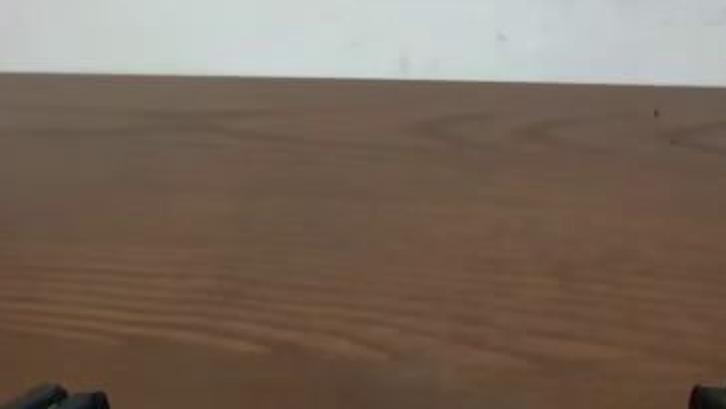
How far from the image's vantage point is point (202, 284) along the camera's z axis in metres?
0.380

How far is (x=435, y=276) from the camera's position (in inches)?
14.69

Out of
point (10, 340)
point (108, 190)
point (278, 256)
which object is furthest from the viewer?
point (108, 190)

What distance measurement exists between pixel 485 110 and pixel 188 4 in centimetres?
28.9

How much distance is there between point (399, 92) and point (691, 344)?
346 millimetres

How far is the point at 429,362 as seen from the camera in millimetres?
320

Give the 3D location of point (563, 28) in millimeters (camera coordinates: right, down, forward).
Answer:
(178, -156, 561)

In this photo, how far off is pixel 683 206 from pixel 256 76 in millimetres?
401

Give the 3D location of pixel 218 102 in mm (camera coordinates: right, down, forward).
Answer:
(-128, -91, 588)

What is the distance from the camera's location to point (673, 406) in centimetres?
28.7

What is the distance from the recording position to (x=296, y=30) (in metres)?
0.600

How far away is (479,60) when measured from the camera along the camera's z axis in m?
0.588

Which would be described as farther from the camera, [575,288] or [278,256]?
[278,256]

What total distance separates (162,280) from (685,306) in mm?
294

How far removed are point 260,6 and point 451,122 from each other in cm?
20.9

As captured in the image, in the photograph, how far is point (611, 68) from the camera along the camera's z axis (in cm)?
57.3

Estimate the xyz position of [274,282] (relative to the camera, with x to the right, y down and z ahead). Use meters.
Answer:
(-0.050, 0.045, 0.378)

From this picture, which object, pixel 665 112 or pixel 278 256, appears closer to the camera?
pixel 278 256

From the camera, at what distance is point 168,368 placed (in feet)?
1.073

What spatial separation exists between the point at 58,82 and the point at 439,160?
39.6 centimetres

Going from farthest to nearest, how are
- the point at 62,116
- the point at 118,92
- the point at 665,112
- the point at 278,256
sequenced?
1. the point at 118,92
2. the point at 62,116
3. the point at 665,112
4. the point at 278,256

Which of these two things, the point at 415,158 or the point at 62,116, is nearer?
the point at 415,158

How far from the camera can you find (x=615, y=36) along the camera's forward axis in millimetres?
557
